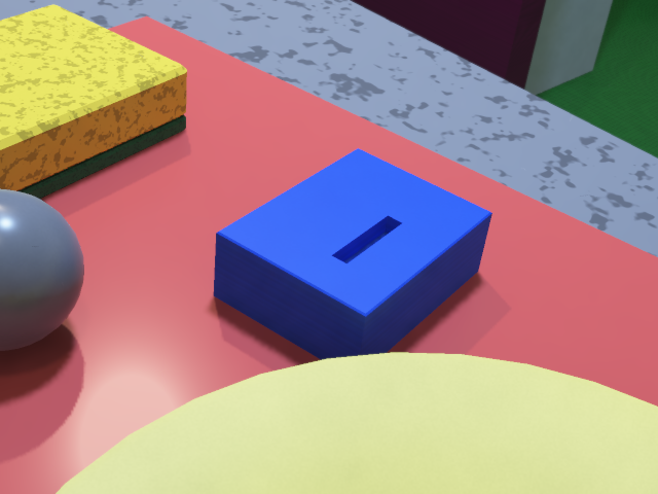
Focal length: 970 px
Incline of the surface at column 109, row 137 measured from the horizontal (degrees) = 90
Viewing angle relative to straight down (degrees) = 54
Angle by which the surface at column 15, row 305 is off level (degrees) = 77
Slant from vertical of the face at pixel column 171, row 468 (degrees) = 75
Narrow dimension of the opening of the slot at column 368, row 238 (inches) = 0.2
